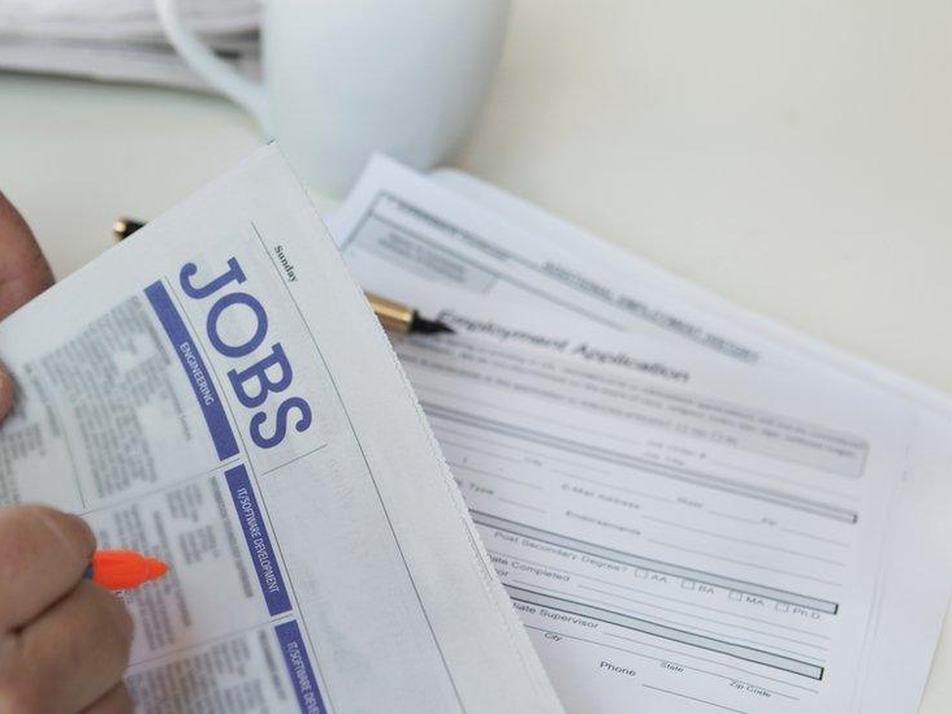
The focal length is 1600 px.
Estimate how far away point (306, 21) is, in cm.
59.2
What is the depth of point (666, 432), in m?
0.59
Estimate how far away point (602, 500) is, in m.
0.57
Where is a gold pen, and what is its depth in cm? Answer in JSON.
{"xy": [377, 304], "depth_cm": 59.5}
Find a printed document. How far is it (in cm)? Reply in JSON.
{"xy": [674, 468], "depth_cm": 57.8}
